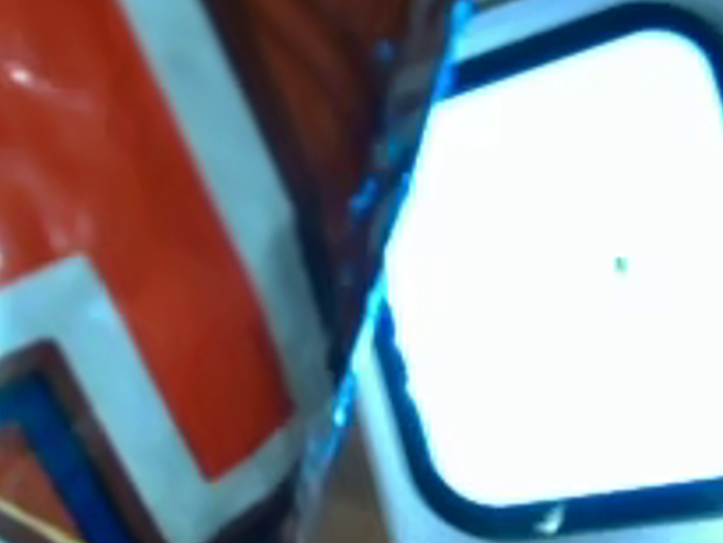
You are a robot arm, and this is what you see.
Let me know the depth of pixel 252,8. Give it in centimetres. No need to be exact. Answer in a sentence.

The depth of pixel 252,8 is 5 cm.

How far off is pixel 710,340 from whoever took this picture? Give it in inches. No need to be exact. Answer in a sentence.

From where the picture was taken, pixel 710,340 is about 8 in away.

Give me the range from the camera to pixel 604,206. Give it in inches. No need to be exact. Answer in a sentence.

The camera is separated from pixel 604,206 by 8 in.

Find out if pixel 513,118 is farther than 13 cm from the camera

Yep.

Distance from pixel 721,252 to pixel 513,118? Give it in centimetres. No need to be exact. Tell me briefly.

Straight-line distance, pixel 513,118 to pixel 721,252: 4 cm.

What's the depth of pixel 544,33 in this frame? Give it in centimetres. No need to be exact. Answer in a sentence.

The z-distance from the camera to pixel 544,33 is 21 cm.

